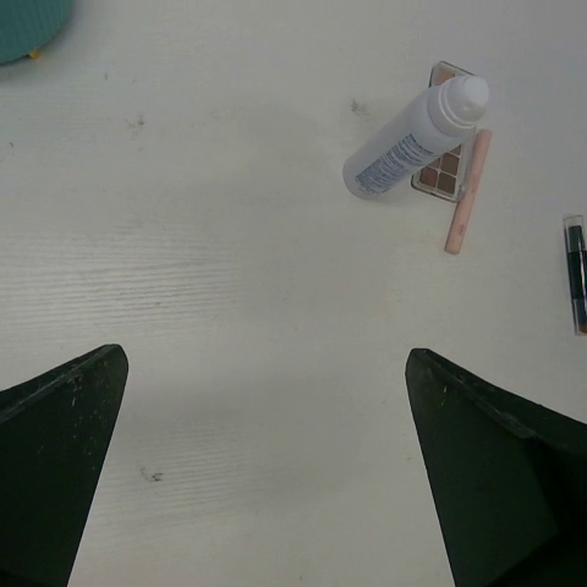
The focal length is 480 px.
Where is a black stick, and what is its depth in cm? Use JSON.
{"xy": [579, 276], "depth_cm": 47.6}
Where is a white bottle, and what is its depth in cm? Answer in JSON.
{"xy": [413, 137], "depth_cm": 32.0}
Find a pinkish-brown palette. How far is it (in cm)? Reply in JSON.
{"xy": [444, 175], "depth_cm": 44.7}
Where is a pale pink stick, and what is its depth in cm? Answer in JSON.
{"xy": [468, 191], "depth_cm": 44.9}
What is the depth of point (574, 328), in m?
0.480
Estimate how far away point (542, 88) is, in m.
0.497
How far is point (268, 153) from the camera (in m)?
0.405
